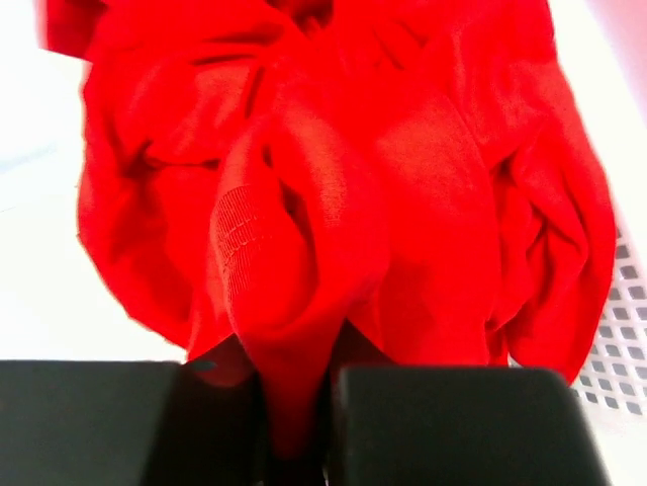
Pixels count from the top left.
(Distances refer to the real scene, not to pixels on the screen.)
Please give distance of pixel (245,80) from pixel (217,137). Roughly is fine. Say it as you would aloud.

Thirty millimetres.

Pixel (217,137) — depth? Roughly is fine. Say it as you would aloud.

One hundred ninety-two millimetres.

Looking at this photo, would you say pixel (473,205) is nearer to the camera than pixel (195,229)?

Yep.

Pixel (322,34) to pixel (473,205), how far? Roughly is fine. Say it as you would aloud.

One hundred twelve millimetres.

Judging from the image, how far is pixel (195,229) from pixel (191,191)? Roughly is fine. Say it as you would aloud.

Twenty millimetres.

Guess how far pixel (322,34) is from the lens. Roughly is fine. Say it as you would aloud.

One hundred ninety-six millimetres.

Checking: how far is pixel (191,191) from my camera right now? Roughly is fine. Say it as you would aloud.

Two hundred six millimetres.

